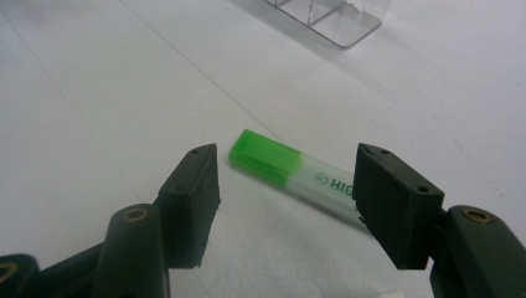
Prompt: How long is the translucent bright green cap @ (259, 155) please? Give it in centimetres. Format: JSON
Response: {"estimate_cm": 4.1}

Prompt: Tell me the distance between the translucent bright green cap @ (259, 155) and the green highlighter @ (309, 178). Give it in centimetres. Format: JSON
Response: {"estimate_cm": 3.2}

Prompt: Not the length, the width: how wide is the translucent bright green cap @ (259, 155)? Give it in centimetres. Format: JSON
Response: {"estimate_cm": 2.3}

